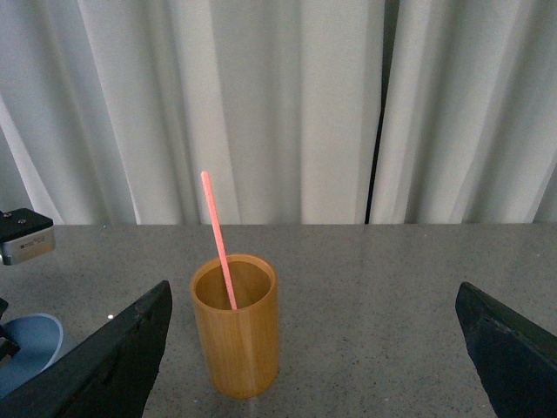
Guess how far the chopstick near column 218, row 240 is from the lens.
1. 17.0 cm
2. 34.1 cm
2

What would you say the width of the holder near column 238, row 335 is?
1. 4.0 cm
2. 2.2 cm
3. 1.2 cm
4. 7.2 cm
4

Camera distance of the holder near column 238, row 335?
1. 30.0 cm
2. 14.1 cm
1

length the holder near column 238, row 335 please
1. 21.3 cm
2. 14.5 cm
2

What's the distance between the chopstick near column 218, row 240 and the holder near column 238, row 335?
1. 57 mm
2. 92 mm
2

